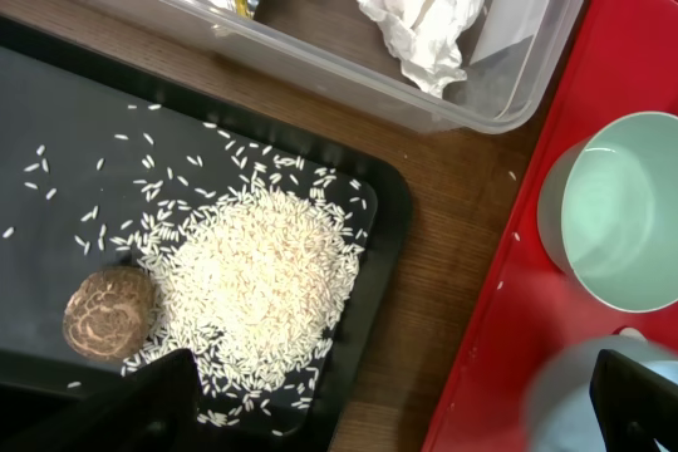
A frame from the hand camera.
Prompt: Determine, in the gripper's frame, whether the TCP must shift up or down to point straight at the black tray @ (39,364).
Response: down

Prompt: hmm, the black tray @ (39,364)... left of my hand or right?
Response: left

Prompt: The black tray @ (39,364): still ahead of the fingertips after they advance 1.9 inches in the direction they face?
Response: yep

